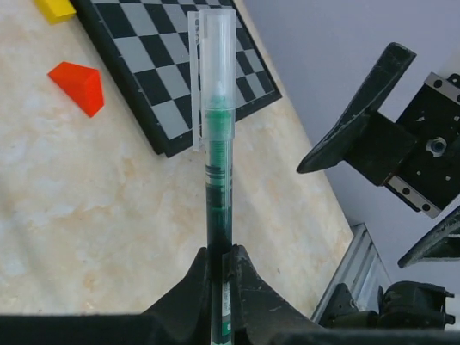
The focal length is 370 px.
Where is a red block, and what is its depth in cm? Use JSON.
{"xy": [76, 77], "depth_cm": 30.9}
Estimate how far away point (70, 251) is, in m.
0.276
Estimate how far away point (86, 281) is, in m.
0.278
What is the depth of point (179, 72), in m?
0.410
